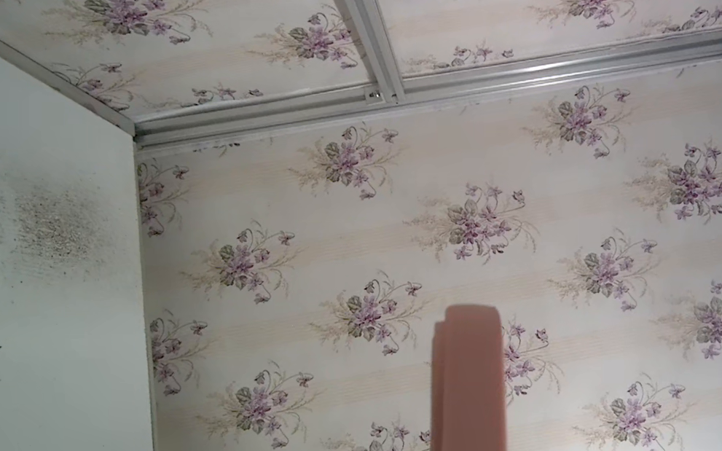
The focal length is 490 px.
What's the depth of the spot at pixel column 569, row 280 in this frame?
725mm
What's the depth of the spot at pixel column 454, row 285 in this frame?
764mm
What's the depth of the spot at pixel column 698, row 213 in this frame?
696mm
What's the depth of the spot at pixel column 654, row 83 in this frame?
743mm
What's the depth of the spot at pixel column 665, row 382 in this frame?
663mm
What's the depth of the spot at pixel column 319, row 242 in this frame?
823mm
